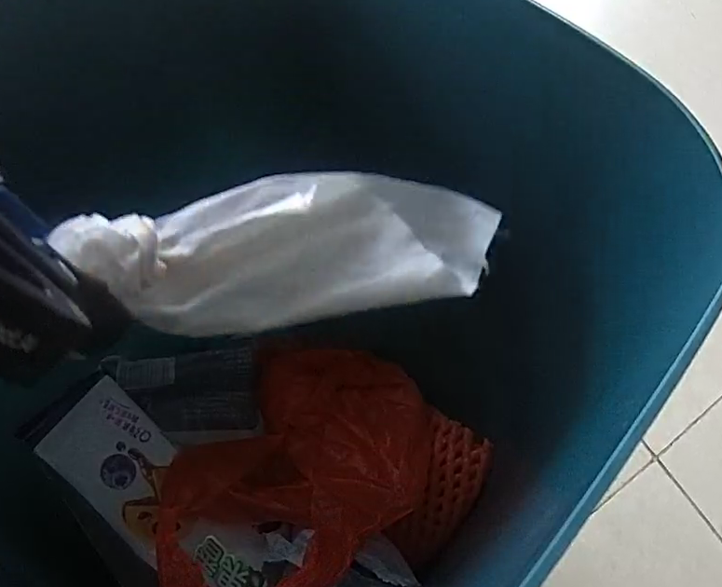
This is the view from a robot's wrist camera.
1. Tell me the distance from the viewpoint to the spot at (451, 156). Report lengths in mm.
I'd say 251 millimeters.
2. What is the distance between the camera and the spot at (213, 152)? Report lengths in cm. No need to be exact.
Roughly 30 centimeters from the viewpoint.
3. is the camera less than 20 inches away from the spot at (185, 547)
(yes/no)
yes
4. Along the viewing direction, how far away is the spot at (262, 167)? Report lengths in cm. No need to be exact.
Roughly 31 centimeters from the viewpoint.
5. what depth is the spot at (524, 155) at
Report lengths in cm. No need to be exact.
Its depth is about 22 centimeters.
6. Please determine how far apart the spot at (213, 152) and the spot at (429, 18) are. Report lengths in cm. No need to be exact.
Looks like 12 centimeters.
